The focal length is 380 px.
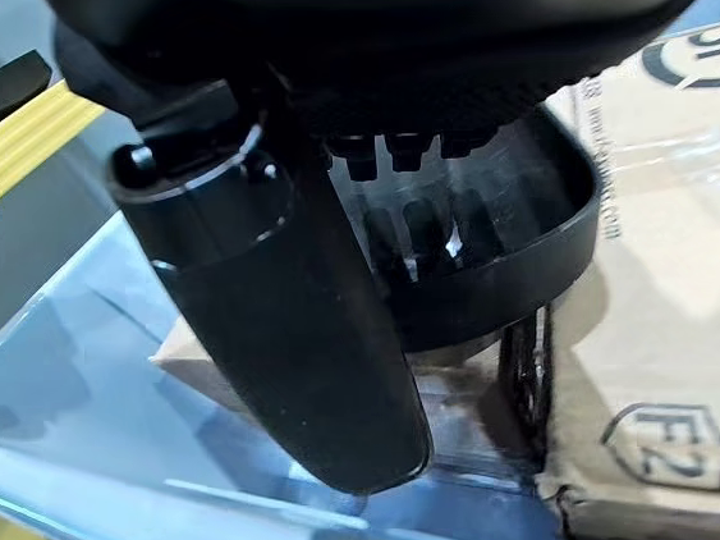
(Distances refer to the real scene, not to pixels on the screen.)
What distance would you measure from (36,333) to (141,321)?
7.0 cm

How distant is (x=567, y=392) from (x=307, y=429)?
9.2 centimetres

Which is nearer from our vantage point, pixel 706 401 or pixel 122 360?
pixel 706 401

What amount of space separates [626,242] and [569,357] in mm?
59

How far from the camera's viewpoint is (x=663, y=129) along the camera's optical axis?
189 millimetres

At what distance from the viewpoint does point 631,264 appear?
0.15 meters

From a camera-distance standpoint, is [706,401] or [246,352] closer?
[246,352]

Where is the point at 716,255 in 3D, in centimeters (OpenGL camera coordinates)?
(12.6, 0.5, -13.4)

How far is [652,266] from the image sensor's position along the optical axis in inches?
5.59

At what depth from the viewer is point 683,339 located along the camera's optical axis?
0.12 m

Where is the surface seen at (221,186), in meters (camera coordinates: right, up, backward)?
(-0.018, 0.011, -0.051)

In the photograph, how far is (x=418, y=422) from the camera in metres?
0.09

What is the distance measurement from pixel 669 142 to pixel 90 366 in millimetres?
403

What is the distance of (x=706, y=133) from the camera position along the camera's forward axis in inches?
6.91

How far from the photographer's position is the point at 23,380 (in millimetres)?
277

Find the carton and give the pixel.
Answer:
(677, 277)

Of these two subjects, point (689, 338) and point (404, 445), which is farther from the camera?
point (689, 338)

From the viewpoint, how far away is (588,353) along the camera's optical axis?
0.428 ft
